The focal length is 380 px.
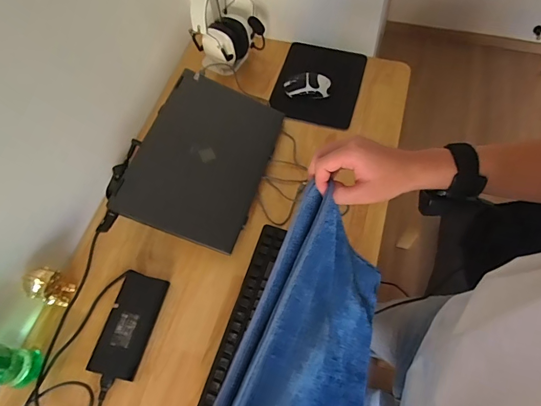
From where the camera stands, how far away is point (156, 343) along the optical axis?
2.289ft

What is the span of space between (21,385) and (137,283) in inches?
9.45

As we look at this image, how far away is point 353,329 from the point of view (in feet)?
2.120

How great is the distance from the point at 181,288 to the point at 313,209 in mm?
402

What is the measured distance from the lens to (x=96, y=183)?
2.544 feet

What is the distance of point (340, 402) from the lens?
60.9 centimetres

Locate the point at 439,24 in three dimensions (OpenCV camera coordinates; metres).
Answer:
(0.949, -1.001, 2.094)

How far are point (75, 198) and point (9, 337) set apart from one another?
26.7cm

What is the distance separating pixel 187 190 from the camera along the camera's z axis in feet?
2.522

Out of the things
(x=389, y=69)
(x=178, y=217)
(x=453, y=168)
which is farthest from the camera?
(x=389, y=69)

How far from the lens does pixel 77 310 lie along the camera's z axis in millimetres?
757

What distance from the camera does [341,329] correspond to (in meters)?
0.627

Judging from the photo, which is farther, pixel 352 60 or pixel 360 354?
pixel 352 60

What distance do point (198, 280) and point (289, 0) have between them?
2.325 feet

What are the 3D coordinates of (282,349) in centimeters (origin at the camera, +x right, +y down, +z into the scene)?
(1.5, 16.7, 42.8)

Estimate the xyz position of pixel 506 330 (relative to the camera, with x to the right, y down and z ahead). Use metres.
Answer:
(0.205, 0.111, 0.314)

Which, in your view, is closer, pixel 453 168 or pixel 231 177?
pixel 453 168

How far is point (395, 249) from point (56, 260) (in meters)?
1.224

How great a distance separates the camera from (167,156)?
2.567ft

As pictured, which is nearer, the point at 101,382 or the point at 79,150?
the point at 101,382

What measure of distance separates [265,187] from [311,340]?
402 millimetres

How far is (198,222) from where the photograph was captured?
0.748 metres

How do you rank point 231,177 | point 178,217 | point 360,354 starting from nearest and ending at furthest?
1. point 360,354
2. point 178,217
3. point 231,177
